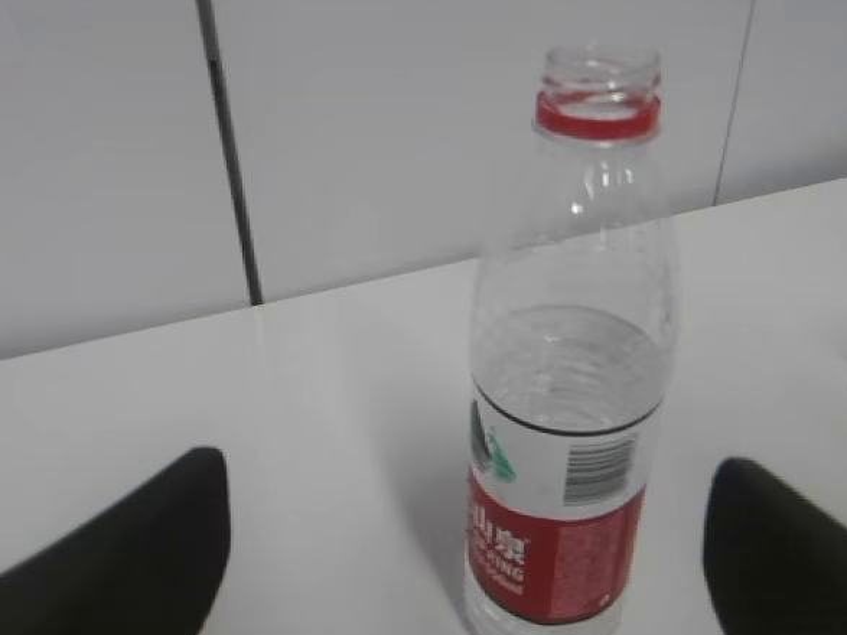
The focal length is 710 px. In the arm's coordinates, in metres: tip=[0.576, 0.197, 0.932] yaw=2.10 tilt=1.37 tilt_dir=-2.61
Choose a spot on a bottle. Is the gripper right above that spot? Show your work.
Bottle: at (575, 289)
Spot straight below the gripper: below the picture
Error right in the picture ≈ 0.027 m
Error up in the picture ≈ 0.074 m
Picture right, in the arm's axes = (cos(yaw), sin(yaw)) = (cos(2.10), sin(2.10)) = (-0.505, 0.863)
Picture up, in the arm's axes = (-sin(yaw), cos(yaw)) = (-0.863, -0.505)
Move = error right × picture right + error up × picture up = 0.027 × (-0.505, 0.863) + 0.074 × (-0.863, -0.505) = (-0.077, -0.014) m
Target = tip + move = (0.576, 0.197) + (-0.077, -0.014) = (0.499, 0.183) m
Distance to move = √((-0.077)² + (-0.014)²) = 0.078 m
Lined up (within 0.02 m)? 0.078 ≥ 0.02, so no
